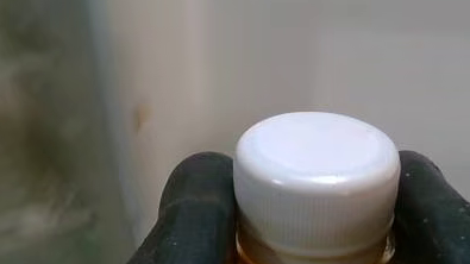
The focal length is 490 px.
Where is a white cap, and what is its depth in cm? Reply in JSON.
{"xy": [315, 171], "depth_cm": 7.4}
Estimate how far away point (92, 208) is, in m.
0.470
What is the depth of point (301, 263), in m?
0.077
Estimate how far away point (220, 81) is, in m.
0.297
